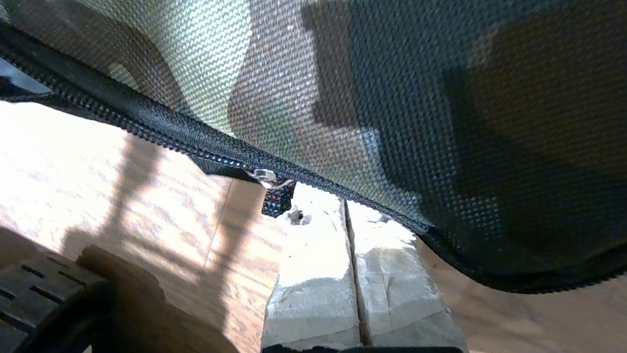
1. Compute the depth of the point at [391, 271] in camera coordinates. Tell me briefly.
The distance between the lens and the point at [391, 271] is 8.4 cm.
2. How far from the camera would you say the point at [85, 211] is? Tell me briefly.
The distance between the lens and the point at [85, 211] is 32.0 cm.
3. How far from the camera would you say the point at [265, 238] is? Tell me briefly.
The estimated depth of the point at [265, 238] from the camera is 29.1 cm.
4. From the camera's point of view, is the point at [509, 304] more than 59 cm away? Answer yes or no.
No.
